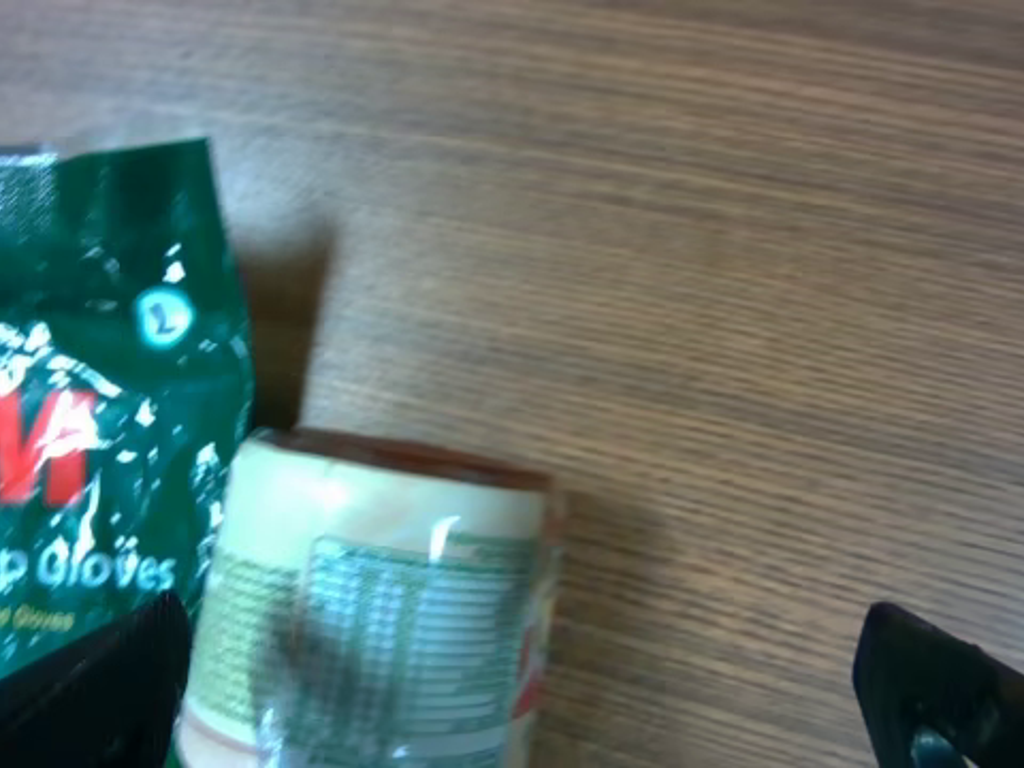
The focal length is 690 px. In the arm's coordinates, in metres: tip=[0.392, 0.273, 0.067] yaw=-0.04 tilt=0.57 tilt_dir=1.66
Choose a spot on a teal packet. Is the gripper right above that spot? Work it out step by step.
Teal packet: at (52, 380)
Where the gripper would land: (533, 603)
Error right in the image ~ -0.127 m
Error up in the image ~ 0.045 m
Image right, in the arm's axes = (cos(yaw), sin(yaw)) = (cos(-0.04), sin(-0.04)) = (0.999, -0.040)
Image up, in the arm's axes = (-sin(yaw), cos(yaw)) = (0.040, 0.999)
Move = error right * image right + error up * image up = -0.127 * (0.999, -0.040) + 0.045 * (0.040, 0.999) = (-0.125, 0.050) m
Goal = tip + move = (0.392, 0.273) + (-0.125, 0.050) = (0.267, 0.323) m
Distance to move = sqrt((-0.125)**2 + 0.050**2) = 0.135 m
Lined up (within 0.02 m)? 0.135 >= 0.02, so no
